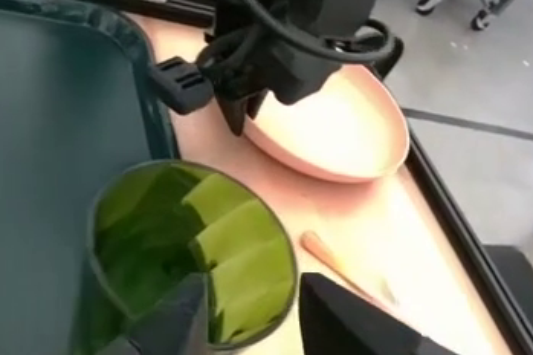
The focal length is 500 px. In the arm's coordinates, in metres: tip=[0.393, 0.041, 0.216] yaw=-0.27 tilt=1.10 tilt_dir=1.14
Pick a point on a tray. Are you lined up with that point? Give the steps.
Tray: pixel (64, 113)
Where the gripper would land, going straight down: below the image
Gap right in the image ~ -0.070 m
Gap up in the image ~ 0.276 m
Image right, in the arm's axes = (cos(yaw), sin(yaw)) = (cos(-0.27), sin(-0.27)) = (0.964, -0.267)
Image up, in the arm's axes = (-sin(yaw), cos(yaw)) = (0.267, 0.964)
Move = gap right * image right + gap up * image up = -0.070 * (0.964, -0.267) + 0.276 * (0.267, 0.964) = (0.006, 0.285) m
Target = tip + move = (0.393, 0.041) + (0.006, 0.285) = (0.399, 0.326) m
Distance to move = sqrt(0.006**2 + 0.285**2) = 0.285 m
Lined up (within 0.02 m)? 0.285 >= 0.02, so no
